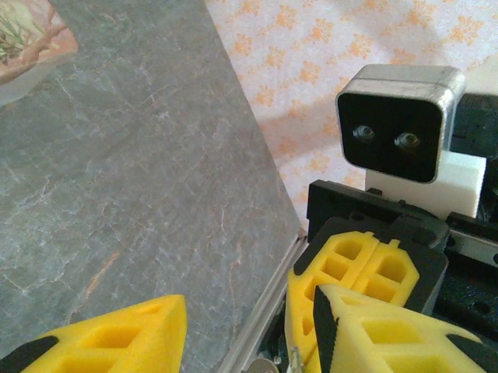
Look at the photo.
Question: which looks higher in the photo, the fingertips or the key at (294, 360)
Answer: the fingertips

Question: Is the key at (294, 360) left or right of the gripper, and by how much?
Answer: 16 mm to the right

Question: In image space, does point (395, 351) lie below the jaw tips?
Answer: yes

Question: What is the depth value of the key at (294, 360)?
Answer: around 105 mm

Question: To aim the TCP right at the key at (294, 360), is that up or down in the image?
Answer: down

